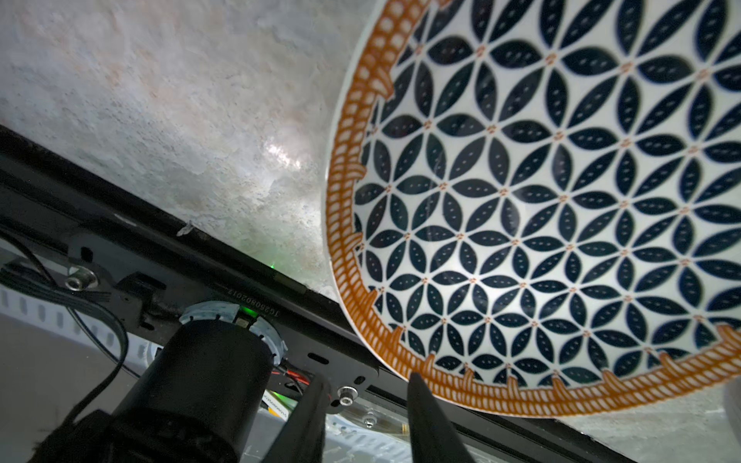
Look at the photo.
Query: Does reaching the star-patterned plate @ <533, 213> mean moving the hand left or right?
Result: Right.
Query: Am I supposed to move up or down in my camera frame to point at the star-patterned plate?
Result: Up.
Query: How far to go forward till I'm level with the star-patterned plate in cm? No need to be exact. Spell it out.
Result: Five centimetres.
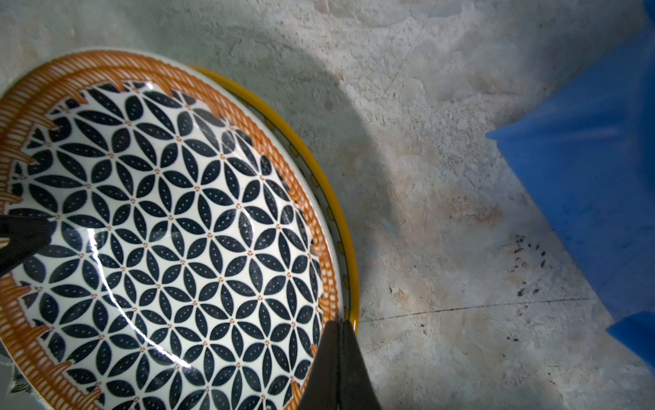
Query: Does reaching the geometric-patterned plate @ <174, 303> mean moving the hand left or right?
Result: Left.
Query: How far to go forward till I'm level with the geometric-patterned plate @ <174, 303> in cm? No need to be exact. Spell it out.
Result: Four centimetres.
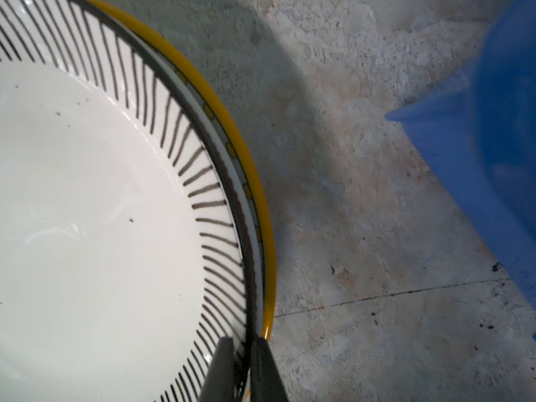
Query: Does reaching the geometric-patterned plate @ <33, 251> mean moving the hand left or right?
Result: Left.
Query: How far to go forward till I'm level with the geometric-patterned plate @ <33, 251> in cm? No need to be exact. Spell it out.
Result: Five centimetres.
